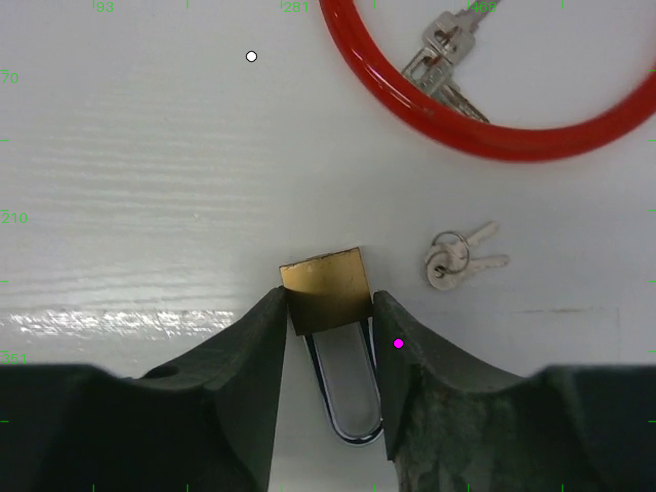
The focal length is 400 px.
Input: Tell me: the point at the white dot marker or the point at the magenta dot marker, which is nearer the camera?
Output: Closer: the point at the magenta dot marker
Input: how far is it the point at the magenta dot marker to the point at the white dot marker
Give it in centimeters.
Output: Roughly 12.3 cm in a straight line.
